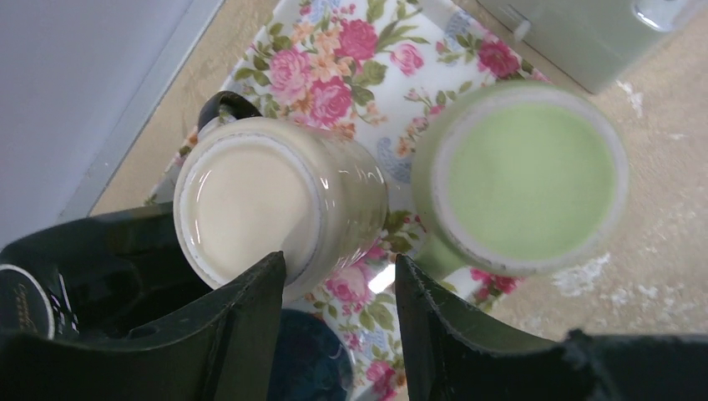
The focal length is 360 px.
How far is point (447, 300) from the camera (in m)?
0.095
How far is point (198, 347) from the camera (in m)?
0.066
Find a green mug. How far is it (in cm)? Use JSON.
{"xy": [522, 175], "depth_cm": 10.8}
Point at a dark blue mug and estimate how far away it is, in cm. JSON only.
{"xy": [313, 359], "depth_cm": 21.4}
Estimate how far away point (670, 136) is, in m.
0.185
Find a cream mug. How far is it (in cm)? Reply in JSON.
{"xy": [250, 196], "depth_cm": 14.7}
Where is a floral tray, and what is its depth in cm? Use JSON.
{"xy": [351, 50], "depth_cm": 22.0}
